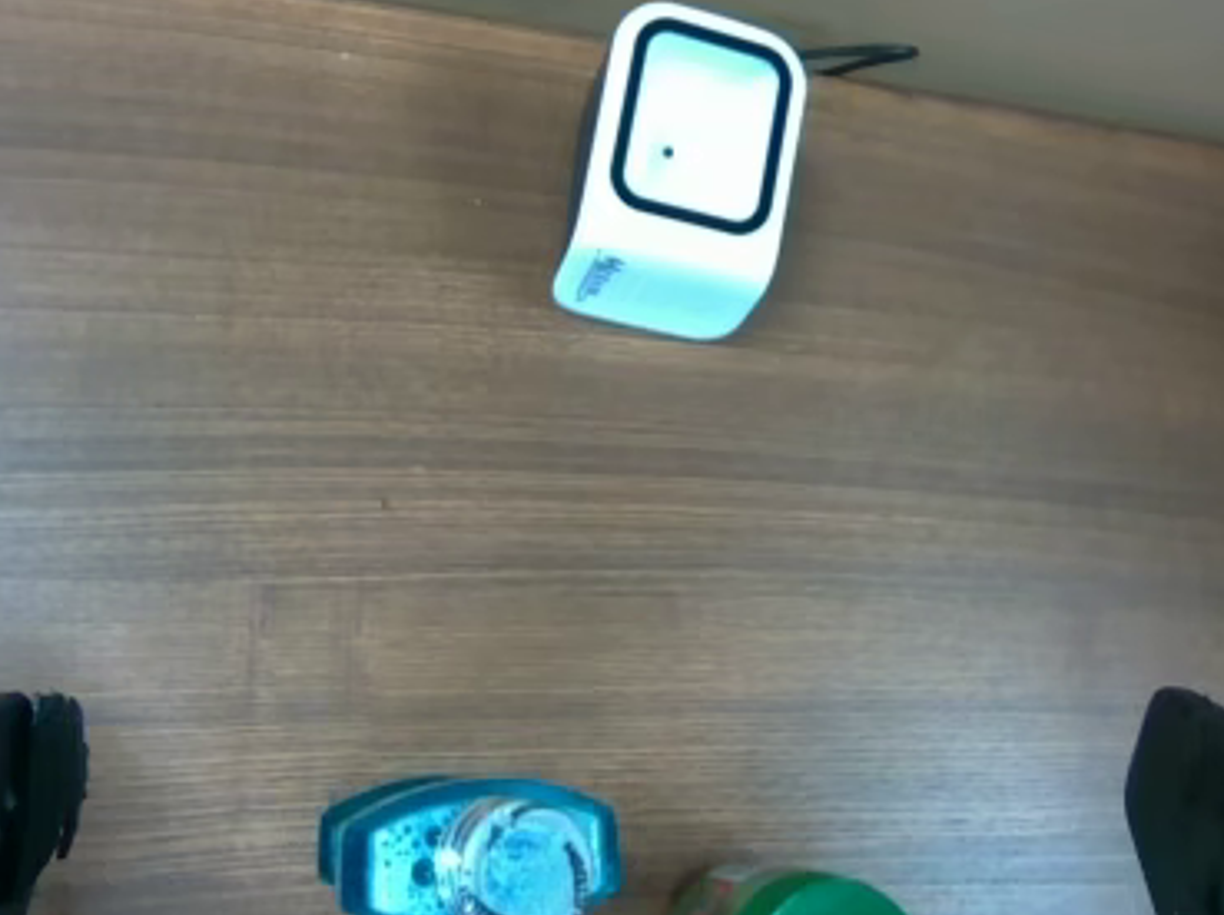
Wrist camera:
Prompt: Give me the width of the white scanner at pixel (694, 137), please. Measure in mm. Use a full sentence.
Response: For the white scanner at pixel (694, 137), the width is 89 mm.

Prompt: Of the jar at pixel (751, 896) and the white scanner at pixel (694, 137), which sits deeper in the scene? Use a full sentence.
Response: Between the jar at pixel (751, 896) and the white scanner at pixel (694, 137), the more distant from the lens is the white scanner.

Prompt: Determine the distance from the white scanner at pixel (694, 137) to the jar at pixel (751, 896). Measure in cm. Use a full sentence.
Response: The segment joining the white scanner at pixel (694, 137) and the jar at pixel (751, 896) has a length of 29.4 cm.

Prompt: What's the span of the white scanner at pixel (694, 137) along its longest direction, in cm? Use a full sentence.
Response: In real life, the white scanner at pixel (694, 137) is about 14.1 cm long.

